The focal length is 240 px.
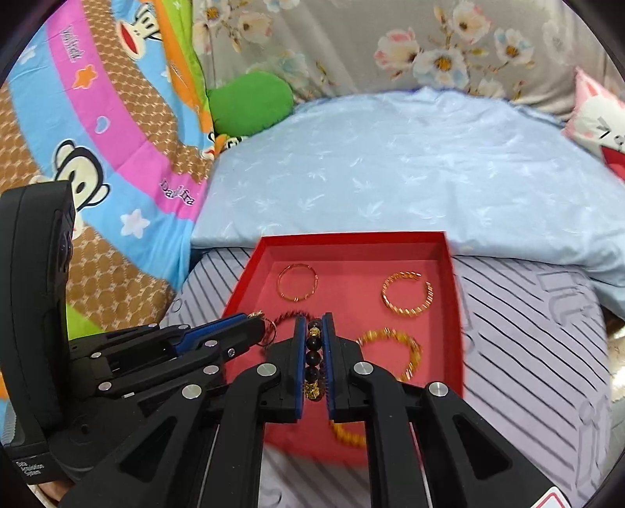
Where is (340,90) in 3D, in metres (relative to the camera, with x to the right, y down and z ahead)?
(0.107, -0.696, 0.796)

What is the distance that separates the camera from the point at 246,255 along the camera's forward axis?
0.385 metres

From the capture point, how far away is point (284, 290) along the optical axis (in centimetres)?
31.7

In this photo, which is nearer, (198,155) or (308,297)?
(308,297)

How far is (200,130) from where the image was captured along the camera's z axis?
60.4 centimetres

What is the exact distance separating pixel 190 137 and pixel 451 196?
67.1cm

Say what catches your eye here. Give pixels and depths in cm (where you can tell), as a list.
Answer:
- red tray (351,239): 29.3 cm
- black bead bracelet (314,359)

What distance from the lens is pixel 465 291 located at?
0.241 metres

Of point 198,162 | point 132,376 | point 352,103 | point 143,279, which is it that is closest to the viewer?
point 132,376

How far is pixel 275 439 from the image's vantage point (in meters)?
0.189

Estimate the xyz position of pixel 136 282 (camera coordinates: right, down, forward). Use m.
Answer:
(-0.334, 0.036, 0.366)

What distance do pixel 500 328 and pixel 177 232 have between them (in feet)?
1.788

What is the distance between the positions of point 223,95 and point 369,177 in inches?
28.97

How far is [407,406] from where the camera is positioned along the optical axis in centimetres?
6.1

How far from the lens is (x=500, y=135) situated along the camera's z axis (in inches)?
16.71

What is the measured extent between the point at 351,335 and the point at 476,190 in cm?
29.0

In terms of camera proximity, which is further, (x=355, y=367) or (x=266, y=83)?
(x=266, y=83)

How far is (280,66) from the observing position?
2.429 ft
